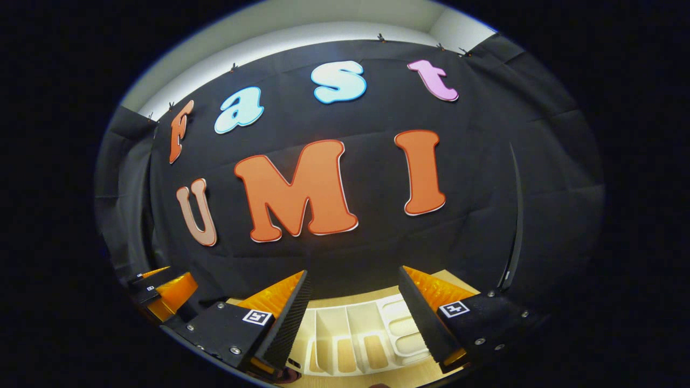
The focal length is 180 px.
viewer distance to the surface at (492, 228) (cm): 53.8
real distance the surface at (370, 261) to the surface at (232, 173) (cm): 56.6
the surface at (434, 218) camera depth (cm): 52.6
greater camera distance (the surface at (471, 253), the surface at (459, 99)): surface at (471, 253)
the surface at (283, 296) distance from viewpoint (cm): 9.7
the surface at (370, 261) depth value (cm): 54.0
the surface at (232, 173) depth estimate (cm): 47.7
